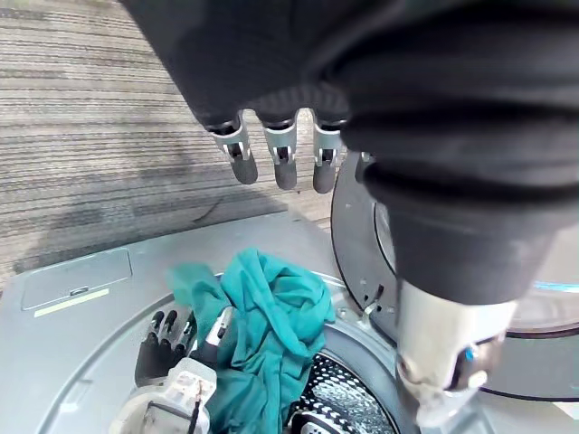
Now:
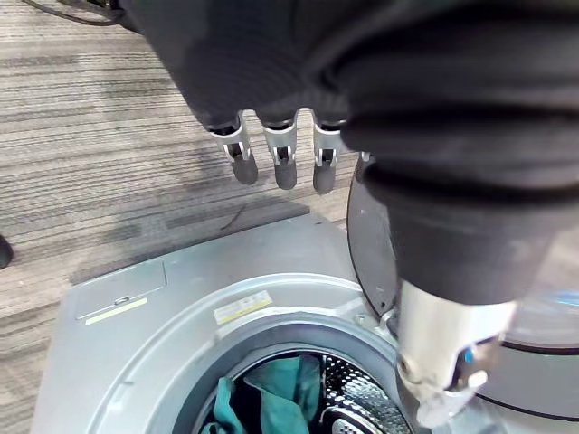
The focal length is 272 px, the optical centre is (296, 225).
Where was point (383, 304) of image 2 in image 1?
[366, 297]
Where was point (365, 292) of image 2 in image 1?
[348, 287]
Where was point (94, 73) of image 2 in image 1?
[67, 35]
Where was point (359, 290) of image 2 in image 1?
[341, 286]
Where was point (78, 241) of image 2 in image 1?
[28, 223]
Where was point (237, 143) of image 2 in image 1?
on the gripper
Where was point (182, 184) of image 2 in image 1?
[154, 169]
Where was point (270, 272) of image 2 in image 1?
hidden
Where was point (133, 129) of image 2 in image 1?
[106, 102]
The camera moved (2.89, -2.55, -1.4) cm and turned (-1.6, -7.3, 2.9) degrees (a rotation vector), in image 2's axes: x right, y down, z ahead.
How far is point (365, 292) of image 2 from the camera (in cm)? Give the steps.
Match in image 1: (348, 287)
Lens distortion: small
With the camera's turn undone = (348, 287) rotated by (1.6, 7.3, -2.9) degrees = (388, 277)
Disparity in x = 388 - 365 = 23 px
Pixels from centre = 388 - 296 = 92 px
Depth = (focal length * move right - pixels from centre * move ahead) / disparity = (272 * 2.89 - 92 * (-1.4)) / 23 = (786.08 - (-128.8)) / 23 = 914.88 / 23 = 39.8 cm
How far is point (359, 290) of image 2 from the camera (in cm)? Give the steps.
Match in image 1: (341, 286)
Lens distortion: small
With the camera's turn undone = (341, 286) rotated by (1.6, 7.3, -2.9) degrees = (380, 277)
Disparity in x = 380 - 359 = 21 px
Pixels from centre = 380 - 296 = 84 px
Depth = (focal length * move right - pixels from centre * move ahead) / disparity = (272 * 2.89 - 84 * (-1.4)) / 21 = (786.08 - (-117.6)) / 21 = 903.68 / 21 = 43.0 cm
